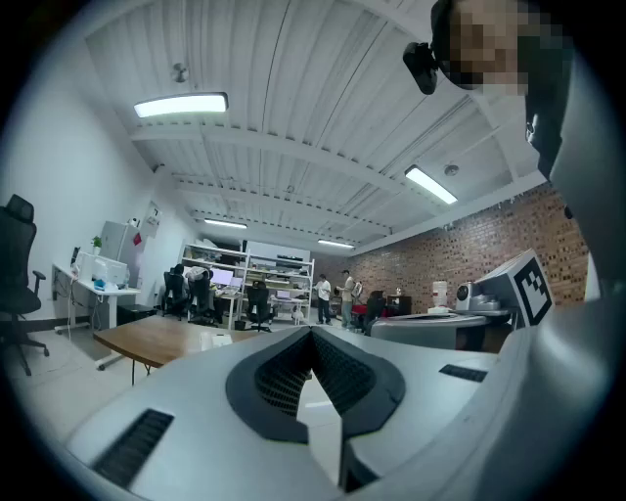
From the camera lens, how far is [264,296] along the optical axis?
2646 millimetres

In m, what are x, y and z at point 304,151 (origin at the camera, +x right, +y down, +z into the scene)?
(-0.086, -1.236, 1.680)

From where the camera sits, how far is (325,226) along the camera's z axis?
423.5 cm

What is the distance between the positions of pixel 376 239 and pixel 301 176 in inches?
126.69

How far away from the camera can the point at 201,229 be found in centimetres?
399.4

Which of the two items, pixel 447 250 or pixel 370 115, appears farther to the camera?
pixel 447 250

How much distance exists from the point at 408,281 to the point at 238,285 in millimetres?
3880

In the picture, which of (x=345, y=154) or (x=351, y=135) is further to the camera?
(x=345, y=154)

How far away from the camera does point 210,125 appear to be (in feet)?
4.378

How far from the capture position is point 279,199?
2.993 metres

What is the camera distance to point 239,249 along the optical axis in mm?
5361

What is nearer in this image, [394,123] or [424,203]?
[394,123]

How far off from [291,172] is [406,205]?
2.393 meters

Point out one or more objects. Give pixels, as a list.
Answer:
- table [157,340]

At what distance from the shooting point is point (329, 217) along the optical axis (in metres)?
3.325

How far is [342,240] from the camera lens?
4932 mm

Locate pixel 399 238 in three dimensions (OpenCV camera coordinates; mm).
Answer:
(2238, -248, 3418)

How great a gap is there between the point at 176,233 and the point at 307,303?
391.4 centimetres
